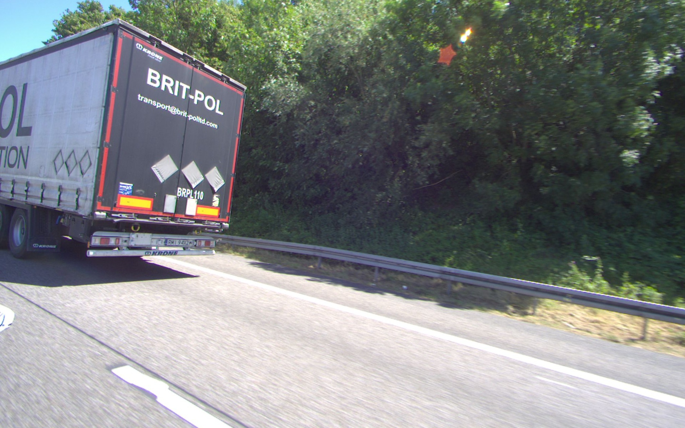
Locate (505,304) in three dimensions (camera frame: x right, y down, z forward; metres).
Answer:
(4.09, 1.96, 8.92)

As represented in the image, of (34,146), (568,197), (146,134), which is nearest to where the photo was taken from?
(146,134)

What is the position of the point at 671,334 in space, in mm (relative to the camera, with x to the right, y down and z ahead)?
(7204, 2355, 7755)

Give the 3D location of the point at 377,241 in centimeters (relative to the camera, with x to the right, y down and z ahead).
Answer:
(124, 64, 1287)

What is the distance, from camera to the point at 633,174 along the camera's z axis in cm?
1029

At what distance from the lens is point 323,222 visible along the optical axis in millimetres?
14929

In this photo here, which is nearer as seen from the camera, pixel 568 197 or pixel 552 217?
pixel 568 197

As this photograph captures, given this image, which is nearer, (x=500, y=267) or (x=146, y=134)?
(x=146, y=134)

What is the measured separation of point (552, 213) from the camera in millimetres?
12064

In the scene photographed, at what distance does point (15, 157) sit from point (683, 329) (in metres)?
14.4

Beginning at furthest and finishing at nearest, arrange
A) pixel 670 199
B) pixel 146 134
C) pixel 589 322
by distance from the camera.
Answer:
1. pixel 670 199
2. pixel 589 322
3. pixel 146 134

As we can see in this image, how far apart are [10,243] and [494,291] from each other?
37.6 ft

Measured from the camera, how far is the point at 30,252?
21.6 ft

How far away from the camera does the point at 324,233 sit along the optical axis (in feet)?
45.9

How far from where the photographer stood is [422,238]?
12697mm

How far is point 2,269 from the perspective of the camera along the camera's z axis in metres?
6.01

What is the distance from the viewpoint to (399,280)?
1036 cm

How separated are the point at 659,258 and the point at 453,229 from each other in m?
5.80

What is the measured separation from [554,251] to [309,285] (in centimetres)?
813

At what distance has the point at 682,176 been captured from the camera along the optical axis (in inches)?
426

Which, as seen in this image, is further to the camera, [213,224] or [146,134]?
[213,224]

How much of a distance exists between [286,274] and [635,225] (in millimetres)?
11507

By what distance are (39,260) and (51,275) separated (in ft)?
1.78
